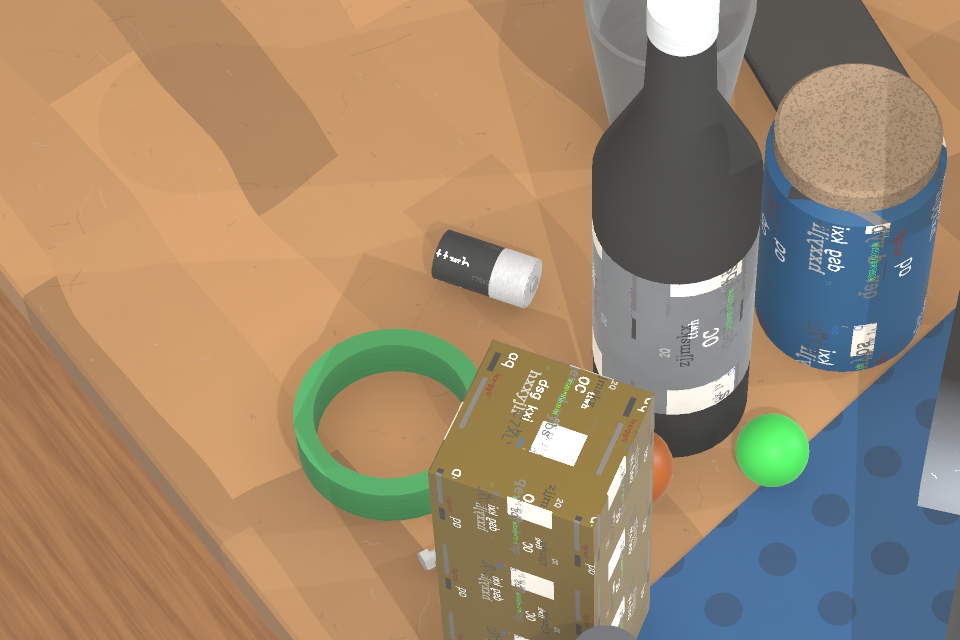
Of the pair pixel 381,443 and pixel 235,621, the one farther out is pixel 235,621.
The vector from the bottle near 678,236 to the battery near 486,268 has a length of twenty-one centimetres.
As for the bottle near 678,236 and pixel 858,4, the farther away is pixel 858,4.
